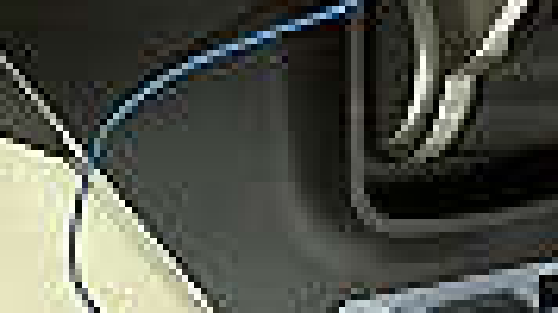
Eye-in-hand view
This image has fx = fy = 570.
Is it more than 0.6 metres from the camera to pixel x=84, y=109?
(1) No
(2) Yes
1
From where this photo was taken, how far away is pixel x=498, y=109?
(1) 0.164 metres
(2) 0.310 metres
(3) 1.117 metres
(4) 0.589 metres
2
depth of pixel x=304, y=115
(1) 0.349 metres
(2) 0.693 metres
1
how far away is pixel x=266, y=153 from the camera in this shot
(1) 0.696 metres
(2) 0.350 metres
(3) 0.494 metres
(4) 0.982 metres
2
